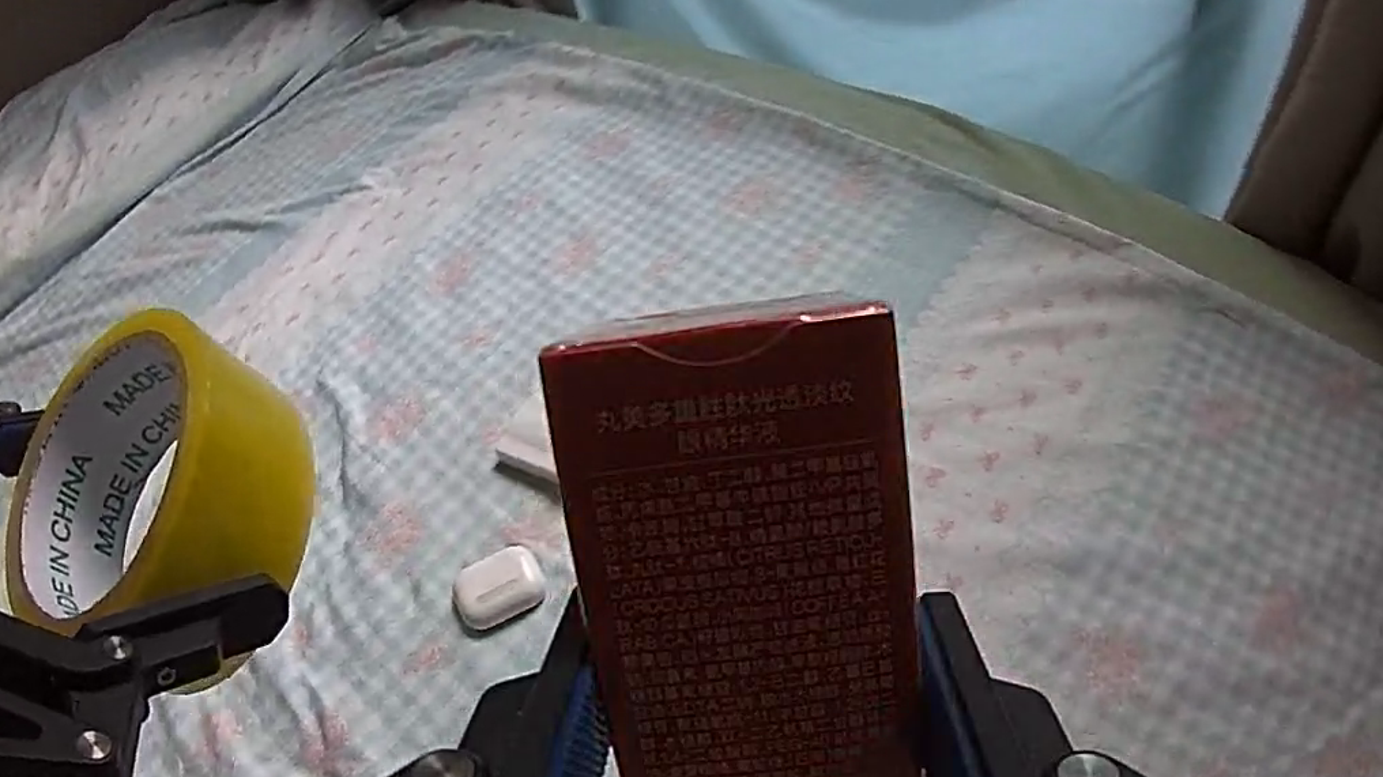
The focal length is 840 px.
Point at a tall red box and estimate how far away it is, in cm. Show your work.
Position in the image: (745, 630)
Opposite edges: (594, 667), (917, 627)
Size in the image = √((917 − 594)² + (667 − 627)²) = 325 px
Physical size ≈ 3.9 cm
Distance = focal length × physical size / size in the image = 840 × 3.9 / 325 = 10.1 cm
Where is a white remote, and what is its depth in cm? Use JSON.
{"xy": [527, 456], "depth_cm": 55.9}
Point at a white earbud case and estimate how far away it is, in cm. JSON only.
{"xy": [496, 585], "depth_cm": 49.7}
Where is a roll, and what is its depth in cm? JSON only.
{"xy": [241, 508], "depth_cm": 15.5}
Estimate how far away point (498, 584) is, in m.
0.497
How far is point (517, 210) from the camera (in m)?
0.747
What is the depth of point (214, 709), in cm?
45.2
